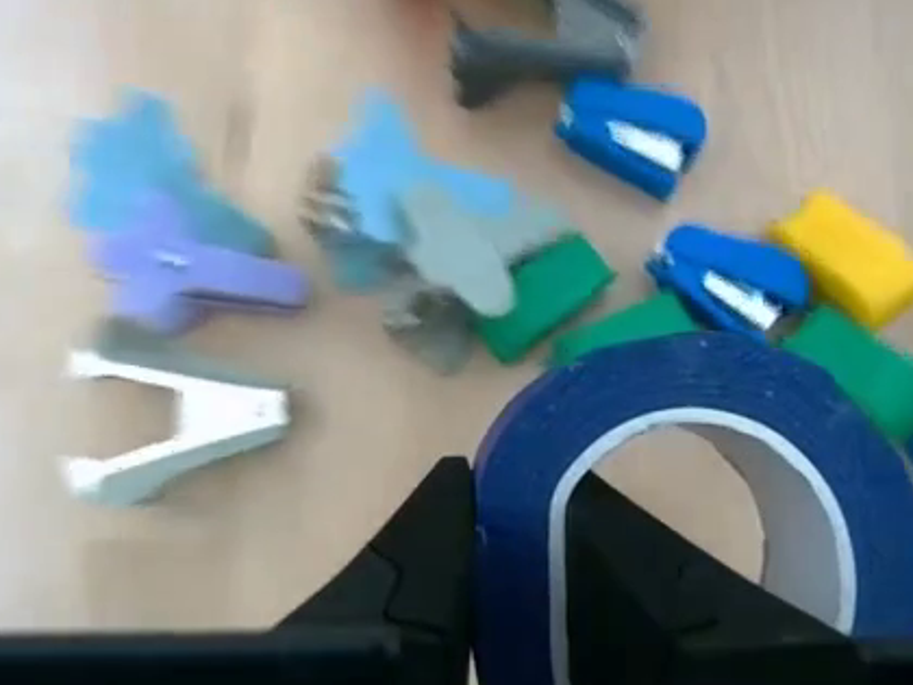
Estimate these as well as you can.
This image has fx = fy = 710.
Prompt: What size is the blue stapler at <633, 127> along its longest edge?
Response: 3.9 cm

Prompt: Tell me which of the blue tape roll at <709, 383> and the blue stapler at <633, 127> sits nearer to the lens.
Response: the blue tape roll

